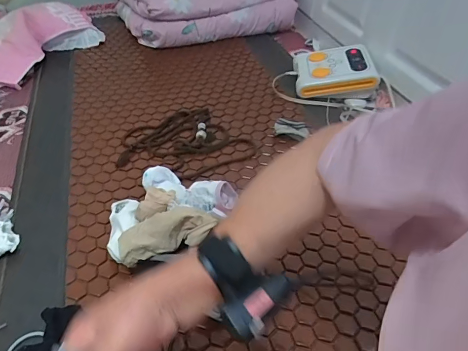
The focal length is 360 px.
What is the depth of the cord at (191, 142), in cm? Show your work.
Edge pixels: (116, 166), (256, 147)
Physical size ~ 33.4 cm
Size in the image = sqrt((256 - 116)**2 + (166 - 147)**2) = 141 px
Distance from the camera = focal length * physical size / size in the image = 360 * 33.4 / 141 = 85.3 cm
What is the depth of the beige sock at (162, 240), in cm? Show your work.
Edge pixels: (118, 251), (218, 218)
Physical size ~ 16.1 cm
Size in the image = sqrt((218 - 118)**2 + (251 - 218)**2) = 105 px
Distance from the camera = focal length * physical size / size in the image = 360 * 16.1 / 105 = 55.2 cm
